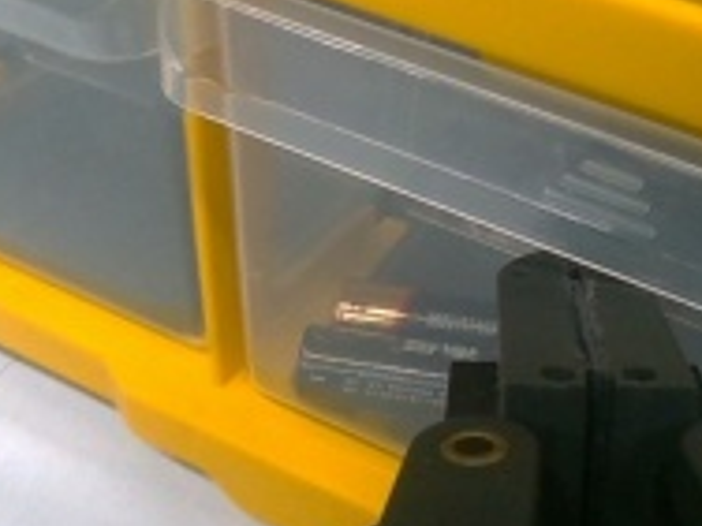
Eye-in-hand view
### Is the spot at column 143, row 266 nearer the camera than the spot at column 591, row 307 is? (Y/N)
N

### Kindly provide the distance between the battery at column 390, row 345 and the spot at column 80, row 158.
Approx. 0.065 m

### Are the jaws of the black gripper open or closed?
They appear closed.

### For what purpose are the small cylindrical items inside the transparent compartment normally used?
Powering electronic devices.

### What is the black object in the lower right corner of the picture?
It is the robot's or hand-held device's gripper.

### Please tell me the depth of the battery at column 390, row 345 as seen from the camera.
Approx. 0.120 m

